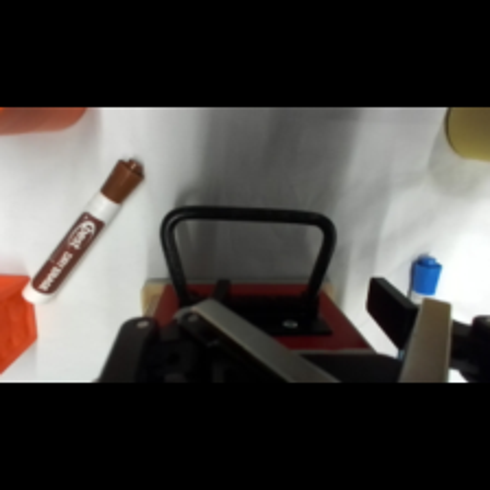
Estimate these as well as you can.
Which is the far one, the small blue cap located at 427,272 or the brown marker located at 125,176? the small blue cap
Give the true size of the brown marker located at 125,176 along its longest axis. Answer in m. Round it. 0.12m
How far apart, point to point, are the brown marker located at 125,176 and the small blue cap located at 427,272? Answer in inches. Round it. 10in
